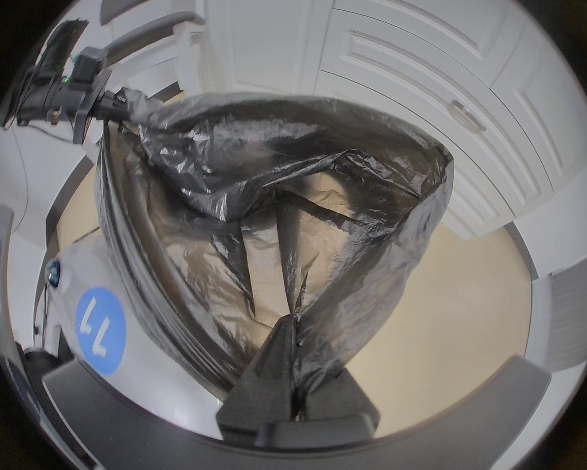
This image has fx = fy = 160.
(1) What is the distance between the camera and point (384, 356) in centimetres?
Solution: I'd estimate 31.8 centimetres.
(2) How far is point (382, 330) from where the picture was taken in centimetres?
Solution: It's 34.2 centimetres away.
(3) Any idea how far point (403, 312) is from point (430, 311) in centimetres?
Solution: About 11.7 centimetres, straight-line.
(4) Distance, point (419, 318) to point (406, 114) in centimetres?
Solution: approx 56.6 centimetres
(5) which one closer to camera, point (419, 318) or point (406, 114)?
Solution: Point (406, 114).
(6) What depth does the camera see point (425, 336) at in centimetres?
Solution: That's 33.8 centimetres.
